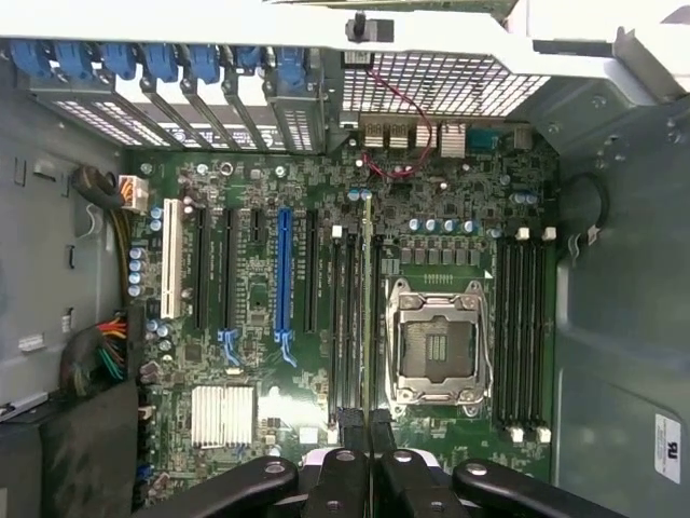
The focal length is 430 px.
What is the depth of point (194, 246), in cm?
31.5
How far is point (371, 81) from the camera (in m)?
0.236
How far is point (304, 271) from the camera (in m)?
0.317
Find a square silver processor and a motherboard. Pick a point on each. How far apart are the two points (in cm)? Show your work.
Square silver processor: pixel (437, 348), depth: about 31.7 cm
Motherboard: pixel (307, 286), depth: about 31.7 cm
Difference across the image: about 10.7 cm
Depth difference = 31.7 - 31.7 = 0.0 cm
Distance = sqrt(difference across the image^2 + depth difference^2) = sqrt(10.7^2 + 0.0^2) = 10.7 cm
